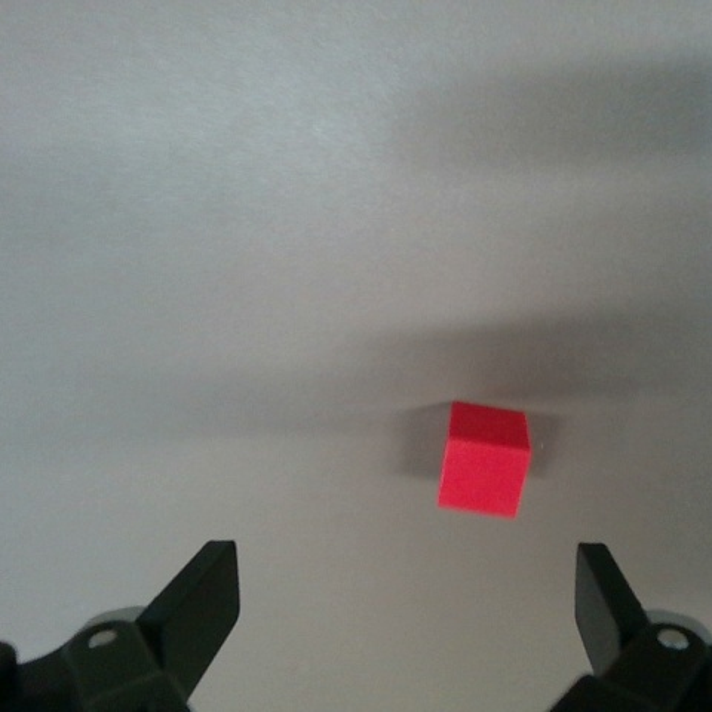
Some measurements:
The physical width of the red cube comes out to 3.4 centimeters.
